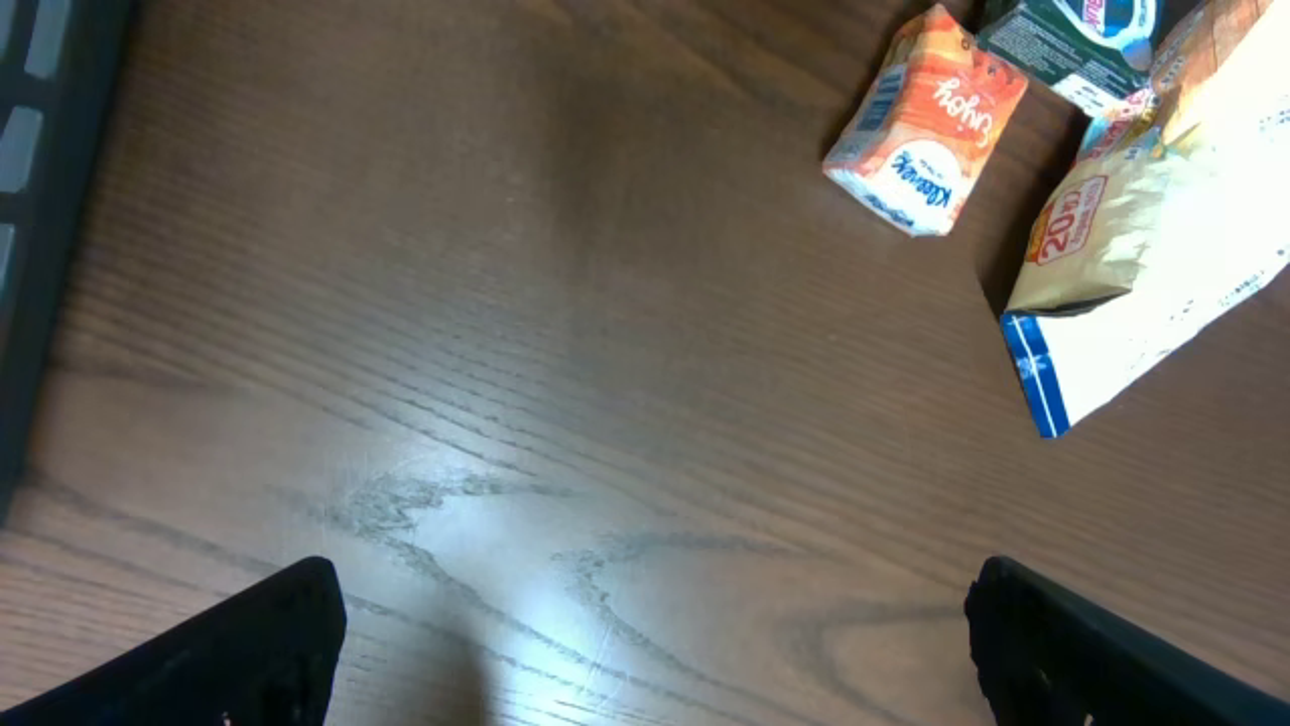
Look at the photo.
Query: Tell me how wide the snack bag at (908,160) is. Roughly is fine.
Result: 54 mm
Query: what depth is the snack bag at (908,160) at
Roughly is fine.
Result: 247 mm
